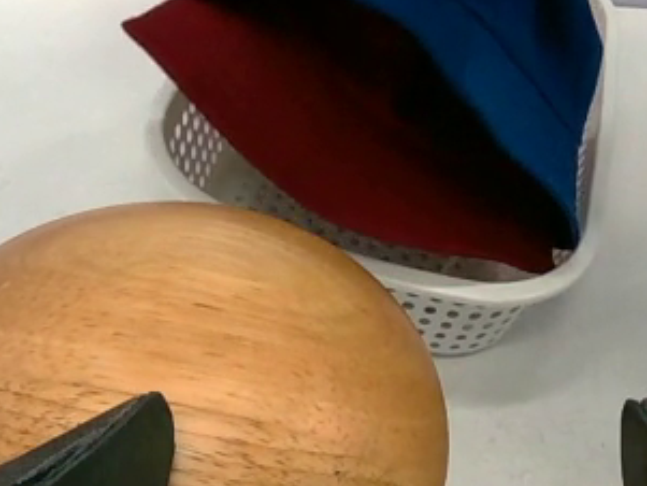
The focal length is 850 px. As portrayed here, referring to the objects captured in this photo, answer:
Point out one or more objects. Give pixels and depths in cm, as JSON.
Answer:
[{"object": "dark red cap", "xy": [323, 112], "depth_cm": 37.4}, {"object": "wooden dome", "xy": [175, 373], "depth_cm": 16.8}]

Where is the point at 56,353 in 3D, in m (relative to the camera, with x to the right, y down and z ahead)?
(-0.051, 0.022, 0.169)

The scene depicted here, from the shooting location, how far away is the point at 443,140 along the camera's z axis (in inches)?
15.43

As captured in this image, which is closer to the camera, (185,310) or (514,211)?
(185,310)

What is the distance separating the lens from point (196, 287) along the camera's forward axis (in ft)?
0.601

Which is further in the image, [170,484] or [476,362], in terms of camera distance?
[476,362]

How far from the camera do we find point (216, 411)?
0.164 metres

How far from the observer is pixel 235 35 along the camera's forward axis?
0.361 metres

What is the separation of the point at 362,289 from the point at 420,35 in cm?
16.0

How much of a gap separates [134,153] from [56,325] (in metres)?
0.383

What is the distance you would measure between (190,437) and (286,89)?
23.2 centimetres

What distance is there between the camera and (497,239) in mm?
390

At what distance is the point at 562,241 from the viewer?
0.399 m

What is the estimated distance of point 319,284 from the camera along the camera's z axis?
0.194m

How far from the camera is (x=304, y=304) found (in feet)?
0.613

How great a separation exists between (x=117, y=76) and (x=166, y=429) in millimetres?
478

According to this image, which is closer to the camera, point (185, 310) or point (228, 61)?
point (185, 310)

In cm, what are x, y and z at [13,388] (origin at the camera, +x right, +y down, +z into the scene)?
(-5.8, 2.8, 16.6)
